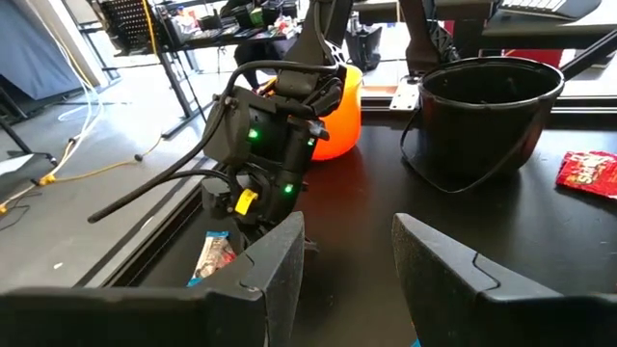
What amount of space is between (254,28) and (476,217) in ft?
6.538

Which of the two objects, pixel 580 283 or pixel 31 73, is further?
pixel 31 73

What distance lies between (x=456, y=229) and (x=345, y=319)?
188mm

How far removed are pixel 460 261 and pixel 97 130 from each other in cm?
398.1

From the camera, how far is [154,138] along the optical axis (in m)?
2.871

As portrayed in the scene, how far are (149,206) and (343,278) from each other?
201.7 centimetres

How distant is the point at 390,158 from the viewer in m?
0.554

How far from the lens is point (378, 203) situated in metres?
0.471

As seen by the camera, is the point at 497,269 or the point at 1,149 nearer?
the point at 497,269

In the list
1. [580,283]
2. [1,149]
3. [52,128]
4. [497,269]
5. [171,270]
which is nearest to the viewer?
[497,269]

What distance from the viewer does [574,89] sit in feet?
1.952

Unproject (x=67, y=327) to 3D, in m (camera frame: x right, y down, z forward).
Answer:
(-0.029, 0.018, 0.037)

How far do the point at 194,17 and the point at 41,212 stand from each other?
6.019 ft

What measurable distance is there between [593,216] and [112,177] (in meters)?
2.830

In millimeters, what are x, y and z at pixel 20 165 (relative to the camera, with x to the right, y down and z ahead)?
(-2494, -96, 2654)

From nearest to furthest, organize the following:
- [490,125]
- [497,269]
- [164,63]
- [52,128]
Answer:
1. [497,269]
2. [490,125]
3. [164,63]
4. [52,128]

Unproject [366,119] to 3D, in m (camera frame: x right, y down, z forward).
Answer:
(0.121, -0.125, 0.680)

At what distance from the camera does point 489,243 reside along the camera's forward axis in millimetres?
381

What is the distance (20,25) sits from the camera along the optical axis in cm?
345.4

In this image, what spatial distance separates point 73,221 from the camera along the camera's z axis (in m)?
2.105

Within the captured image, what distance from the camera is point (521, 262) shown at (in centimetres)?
35.4

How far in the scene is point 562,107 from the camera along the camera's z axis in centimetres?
56.7

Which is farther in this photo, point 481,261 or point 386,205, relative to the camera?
point 386,205
